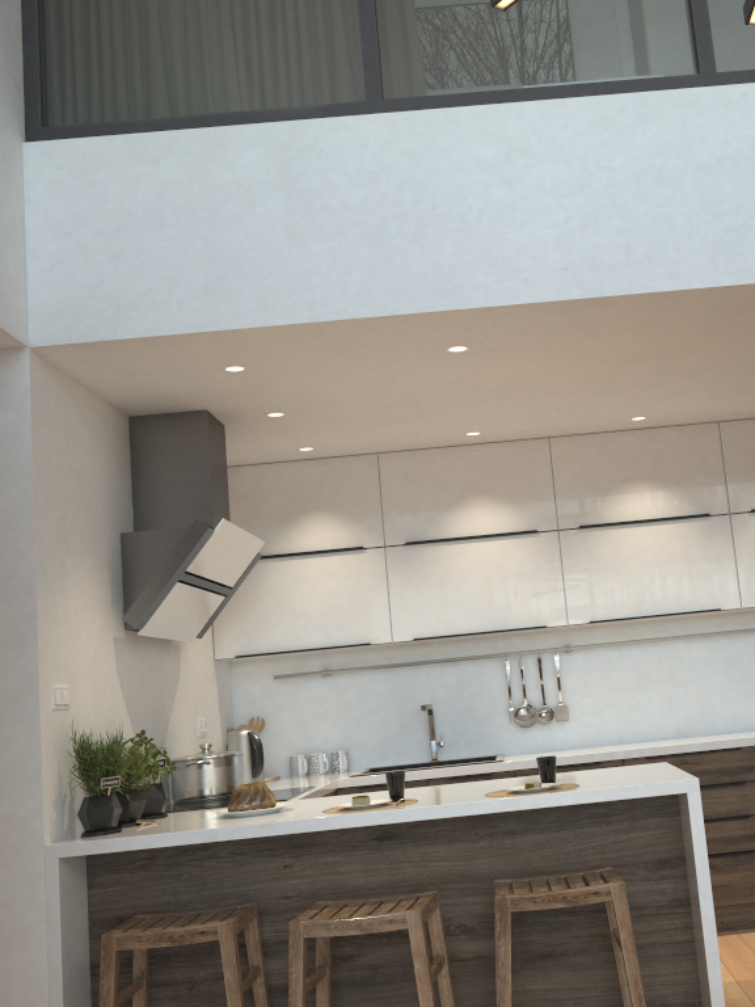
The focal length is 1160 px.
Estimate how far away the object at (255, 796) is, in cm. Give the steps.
Edge pixels: (227, 807), (276, 800)
True span: about 16.7 cm
Span in pixels = sqrt((276 - 227)^2 + (807 - 800)^2) = 49 px
Depth = focal length * true span / span in pixels = 1160 * 16.7 / 49 = 395.3 cm
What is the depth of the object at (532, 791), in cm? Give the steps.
Edge pixels: (486, 794), (578, 785)
True span: about 29.6 cm
Span in pixels = sqrt((578 - 486)^2 + (794 - 785)^2) = 92 px
Depth = focal length * true span / span in pixels = 1160 * 29.6 / 92 = 373.2 cm
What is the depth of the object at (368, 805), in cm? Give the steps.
Edge pixels: (330, 810), (398, 803)
True span: about 21.7 cm
Span in pixels = sqrt((398 - 330)^2 + (810 - 803)^2) = 68 px
Depth = focal length * true span / span in pixels = 1160 * 21.7 / 68 = 370.2 cm
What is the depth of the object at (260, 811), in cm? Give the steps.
Edge pixels: (217, 815), (292, 807)
True span: about 24.9 cm
Span in pixels = sqrt((292 - 217)^2 + (815 - 807)^2) = 75 px
Depth = focal length * true span / span in pixels = 1160 * 24.9 / 75 = 385.1 cm
